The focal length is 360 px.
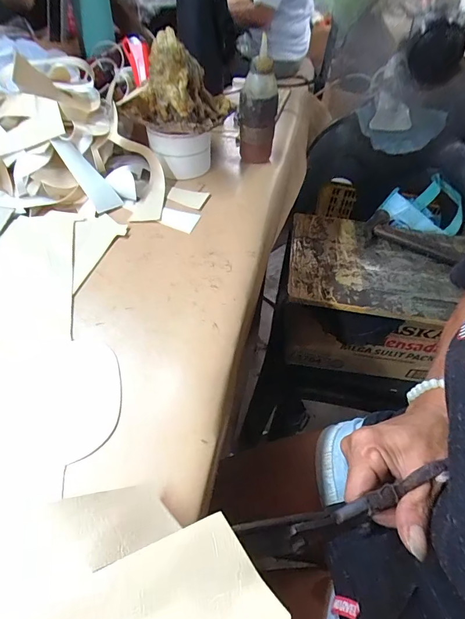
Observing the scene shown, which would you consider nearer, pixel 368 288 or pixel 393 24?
pixel 368 288

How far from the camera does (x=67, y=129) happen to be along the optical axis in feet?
1.458

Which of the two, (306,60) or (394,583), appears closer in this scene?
(394,583)

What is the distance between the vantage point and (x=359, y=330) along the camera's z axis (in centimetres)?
57.1

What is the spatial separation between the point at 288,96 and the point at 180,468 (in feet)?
2.404

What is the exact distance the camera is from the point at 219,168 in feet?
1.734

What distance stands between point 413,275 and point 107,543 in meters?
0.612

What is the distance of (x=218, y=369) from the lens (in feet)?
0.984

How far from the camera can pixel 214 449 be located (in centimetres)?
25.7

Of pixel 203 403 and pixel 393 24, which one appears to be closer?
pixel 203 403

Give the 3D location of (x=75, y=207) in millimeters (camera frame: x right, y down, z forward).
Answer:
(-193, -126, 447)

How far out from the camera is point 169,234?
1.383ft

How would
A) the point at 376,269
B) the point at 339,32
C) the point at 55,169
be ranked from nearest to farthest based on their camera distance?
the point at 55,169 < the point at 376,269 < the point at 339,32

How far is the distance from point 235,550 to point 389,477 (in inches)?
5.25

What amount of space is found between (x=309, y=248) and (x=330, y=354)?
206 millimetres

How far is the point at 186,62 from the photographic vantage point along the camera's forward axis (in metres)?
0.427

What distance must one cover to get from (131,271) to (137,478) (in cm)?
21.1

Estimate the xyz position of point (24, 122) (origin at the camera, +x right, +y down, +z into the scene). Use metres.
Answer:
(-0.248, -0.223, 0.433)

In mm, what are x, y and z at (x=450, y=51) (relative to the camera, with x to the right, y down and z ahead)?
(318, -377, 531)

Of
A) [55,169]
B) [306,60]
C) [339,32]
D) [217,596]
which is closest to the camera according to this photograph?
[217,596]

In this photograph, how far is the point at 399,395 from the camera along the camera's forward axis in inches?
28.28

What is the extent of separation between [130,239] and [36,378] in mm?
187

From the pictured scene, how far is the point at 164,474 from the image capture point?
24.1cm
